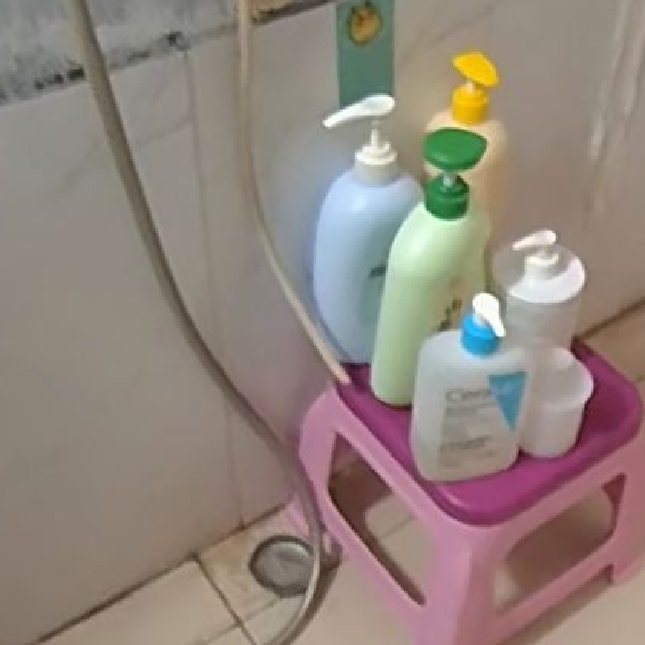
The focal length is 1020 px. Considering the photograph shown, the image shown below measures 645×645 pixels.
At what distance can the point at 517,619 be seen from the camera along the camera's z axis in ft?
3.48

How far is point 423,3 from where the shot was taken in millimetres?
851

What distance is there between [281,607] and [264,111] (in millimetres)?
563

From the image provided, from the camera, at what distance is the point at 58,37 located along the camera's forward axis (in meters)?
0.70

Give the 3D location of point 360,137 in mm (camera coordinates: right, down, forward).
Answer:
(34, -162, 891)

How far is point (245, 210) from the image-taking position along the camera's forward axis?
872 millimetres

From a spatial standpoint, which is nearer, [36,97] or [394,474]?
[36,97]

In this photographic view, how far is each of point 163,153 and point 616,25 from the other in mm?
495

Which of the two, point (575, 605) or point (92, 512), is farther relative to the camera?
point (575, 605)

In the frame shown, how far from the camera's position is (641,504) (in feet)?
3.44

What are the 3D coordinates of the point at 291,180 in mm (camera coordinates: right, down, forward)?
(-26, -122, 879)

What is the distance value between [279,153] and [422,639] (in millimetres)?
515

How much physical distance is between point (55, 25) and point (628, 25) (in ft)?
1.87

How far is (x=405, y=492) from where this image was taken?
1127mm

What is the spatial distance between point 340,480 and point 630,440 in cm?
39.6

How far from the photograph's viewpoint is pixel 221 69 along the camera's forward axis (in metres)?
0.76

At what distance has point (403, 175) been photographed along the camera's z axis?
2.901 feet

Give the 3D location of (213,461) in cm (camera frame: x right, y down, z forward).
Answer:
(-11.2, 14.5, 106.8)

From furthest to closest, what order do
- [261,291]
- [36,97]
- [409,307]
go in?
[261,291], [409,307], [36,97]

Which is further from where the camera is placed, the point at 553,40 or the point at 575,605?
the point at 575,605

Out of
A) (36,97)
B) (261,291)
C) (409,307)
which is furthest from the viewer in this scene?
(261,291)

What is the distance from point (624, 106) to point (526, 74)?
12.4 centimetres

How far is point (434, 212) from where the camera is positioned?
2.695 ft
